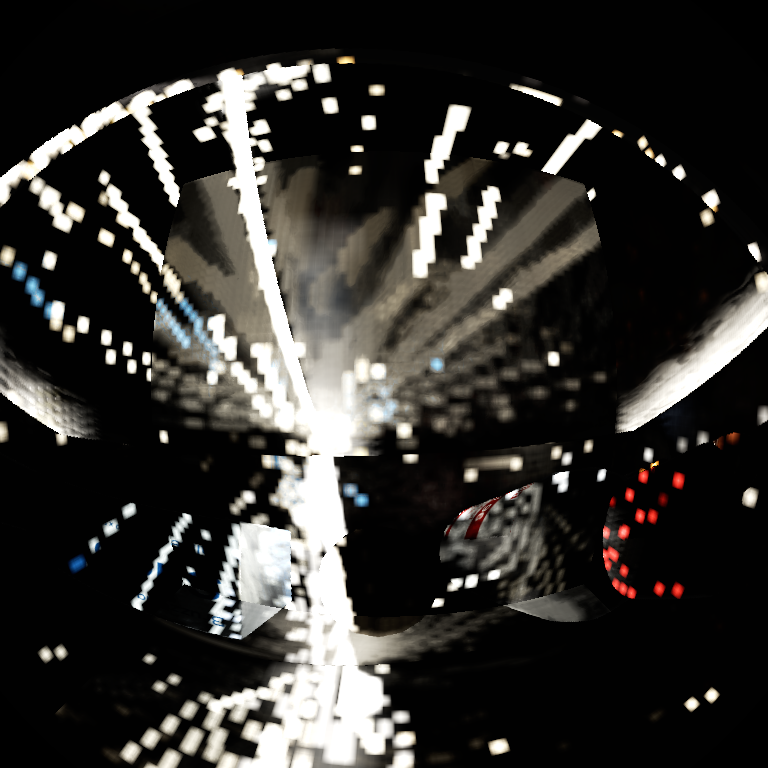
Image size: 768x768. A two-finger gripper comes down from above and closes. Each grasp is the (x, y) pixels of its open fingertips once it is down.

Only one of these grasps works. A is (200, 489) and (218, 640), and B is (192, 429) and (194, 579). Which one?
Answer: A

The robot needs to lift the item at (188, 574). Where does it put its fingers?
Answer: [[164, 481], [171, 628]]

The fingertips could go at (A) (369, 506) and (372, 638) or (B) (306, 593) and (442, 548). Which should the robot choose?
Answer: A

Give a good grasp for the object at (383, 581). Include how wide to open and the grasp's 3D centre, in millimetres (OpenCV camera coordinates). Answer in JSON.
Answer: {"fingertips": [[352, 657], [394, 483]], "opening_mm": 89, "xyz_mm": [-5, 86, 115]}

